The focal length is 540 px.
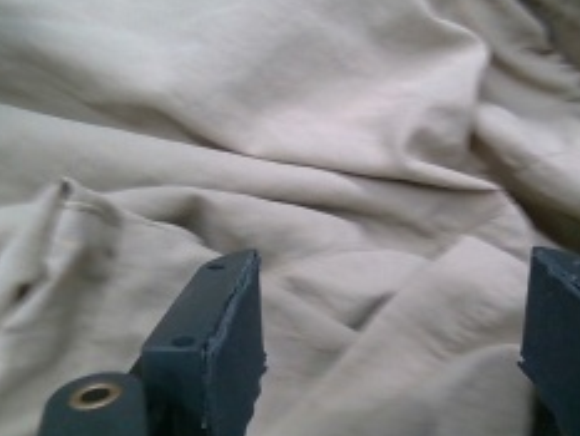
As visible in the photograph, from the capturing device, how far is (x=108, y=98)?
0.206 m

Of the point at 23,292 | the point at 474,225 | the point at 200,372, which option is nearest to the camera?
the point at 200,372

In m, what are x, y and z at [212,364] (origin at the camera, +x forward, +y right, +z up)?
(0.071, -0.010, -0.019)

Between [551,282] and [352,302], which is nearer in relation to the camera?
[551,282]

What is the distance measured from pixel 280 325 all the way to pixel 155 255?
4.4cm

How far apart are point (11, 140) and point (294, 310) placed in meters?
0.109

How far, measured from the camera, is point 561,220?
0.204 metres

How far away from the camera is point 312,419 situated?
148 mm

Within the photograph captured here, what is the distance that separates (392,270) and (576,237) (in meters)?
0.081

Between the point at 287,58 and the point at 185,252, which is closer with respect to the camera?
the point at 185,252

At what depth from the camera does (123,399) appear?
6.5 centimetres

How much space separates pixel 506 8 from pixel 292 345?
0.624 ft

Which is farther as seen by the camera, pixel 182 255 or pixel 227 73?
pixel 227 73

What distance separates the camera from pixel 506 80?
0.785ft

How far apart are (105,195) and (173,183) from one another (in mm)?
22

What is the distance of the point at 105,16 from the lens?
0.739 ft

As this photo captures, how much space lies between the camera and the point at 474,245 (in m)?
0.185

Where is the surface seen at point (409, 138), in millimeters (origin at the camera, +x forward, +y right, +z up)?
(205, 46, 30)

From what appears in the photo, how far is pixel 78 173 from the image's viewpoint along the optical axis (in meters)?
0.190

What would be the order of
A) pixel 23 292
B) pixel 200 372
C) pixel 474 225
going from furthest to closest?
pixel 474 225
pixel 23 292
pixel 200 372

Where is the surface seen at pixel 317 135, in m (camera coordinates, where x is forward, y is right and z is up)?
(0.207, 0.011, 0.031)

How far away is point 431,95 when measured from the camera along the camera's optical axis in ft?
0.710

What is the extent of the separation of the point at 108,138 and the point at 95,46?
4.0cm
